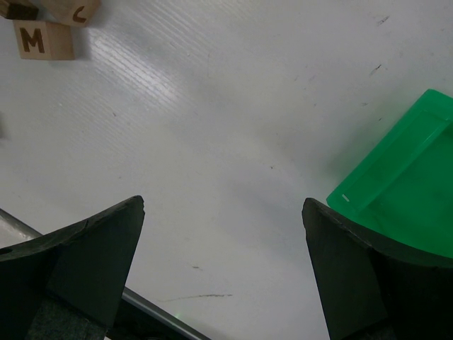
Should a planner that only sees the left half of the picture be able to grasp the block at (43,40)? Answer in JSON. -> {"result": "yes"}
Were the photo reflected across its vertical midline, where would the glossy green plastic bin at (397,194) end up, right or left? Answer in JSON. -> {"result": "left"}
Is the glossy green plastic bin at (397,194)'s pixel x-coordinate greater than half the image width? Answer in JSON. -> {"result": "yes"}
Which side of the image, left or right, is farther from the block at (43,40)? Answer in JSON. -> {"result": "right"}
